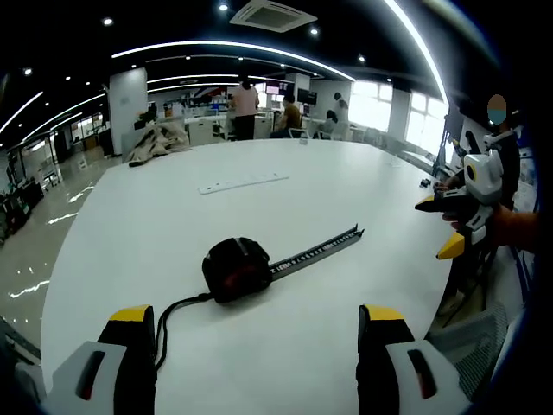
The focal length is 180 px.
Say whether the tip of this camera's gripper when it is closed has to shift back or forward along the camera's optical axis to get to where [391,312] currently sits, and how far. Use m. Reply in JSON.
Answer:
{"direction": "back", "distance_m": 0.034}

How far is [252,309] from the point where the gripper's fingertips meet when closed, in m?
0.135

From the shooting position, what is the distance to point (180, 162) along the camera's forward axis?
699mm

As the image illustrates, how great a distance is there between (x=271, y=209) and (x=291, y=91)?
152.91 inches

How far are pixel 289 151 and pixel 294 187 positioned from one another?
449mm

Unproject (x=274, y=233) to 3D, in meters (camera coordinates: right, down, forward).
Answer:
(0.016, 0.029, 0.367)

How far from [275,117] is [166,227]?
11.829 ft

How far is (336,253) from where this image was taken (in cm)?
32.8

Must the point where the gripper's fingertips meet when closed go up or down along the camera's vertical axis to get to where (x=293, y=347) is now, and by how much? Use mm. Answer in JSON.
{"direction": "down", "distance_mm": 102}

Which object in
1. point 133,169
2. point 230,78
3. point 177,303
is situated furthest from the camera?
point 230,78

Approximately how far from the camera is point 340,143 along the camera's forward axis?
51.55 inches

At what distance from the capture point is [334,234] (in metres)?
0.374

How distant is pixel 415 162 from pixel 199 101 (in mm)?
6336

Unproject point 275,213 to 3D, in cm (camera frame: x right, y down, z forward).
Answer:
(2.1, -1.1, 42.4)

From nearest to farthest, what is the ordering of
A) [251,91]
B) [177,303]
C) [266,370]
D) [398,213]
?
[266,370], [177,303], [398,213], [251,91]

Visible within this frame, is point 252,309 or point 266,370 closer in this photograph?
point 266,370

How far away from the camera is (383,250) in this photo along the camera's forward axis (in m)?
0.338

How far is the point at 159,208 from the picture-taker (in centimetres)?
41.4

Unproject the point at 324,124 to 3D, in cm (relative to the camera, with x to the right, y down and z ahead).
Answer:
(124.2, -201.8, 341.3)

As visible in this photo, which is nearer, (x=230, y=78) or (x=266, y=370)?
(x=266, y=370)

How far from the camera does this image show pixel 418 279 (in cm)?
26.5

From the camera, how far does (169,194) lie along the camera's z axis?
18.56 inches

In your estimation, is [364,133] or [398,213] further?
[364,133]

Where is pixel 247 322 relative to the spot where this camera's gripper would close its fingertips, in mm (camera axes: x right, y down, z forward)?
(-28, 78, 98)

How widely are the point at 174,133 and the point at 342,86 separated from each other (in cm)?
647.2

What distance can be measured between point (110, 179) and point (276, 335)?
85.8cm

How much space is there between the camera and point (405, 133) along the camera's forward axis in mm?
3508
